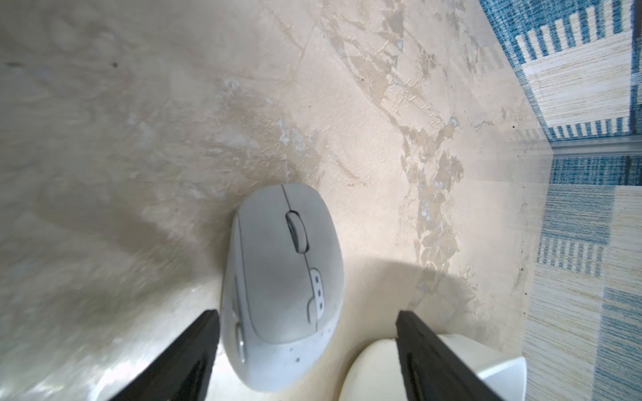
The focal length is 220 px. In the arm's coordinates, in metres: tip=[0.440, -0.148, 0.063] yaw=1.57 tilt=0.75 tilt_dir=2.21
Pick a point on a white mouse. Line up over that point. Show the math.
White mouse: pixel (284, 274)
Going straight down, the gripper lands at: (311, 321)
Error right in the picture ≈ -0.010 m
Error up in the picture ≈ 0.020 m
Picture right, in the arm's axes = (cos(yaw), sin(yaw)) = (cos(1.57), sin(1.57)) = (0.001, 1.000)
Picture up, in the arm's axes = (-sin(yaw), cos(yaw)) = (-1.000, 0.001)
Move = error right × picture right + error up × picture up = -0.010 × (0.001, 1.000) + 0.020 × (-1.000, 0.001) = (-0.020, -0.010) m
Goal = tip + move = (0.440, -0.148) + (-0.020, -0.010) = (0.420, -0.158) m
Length of the move = √((-0.020)² + (-0.010)²) = 0.022 m
Lined up to begin with (within 0.02 m)? 0.022 ≥ 0.02, so no
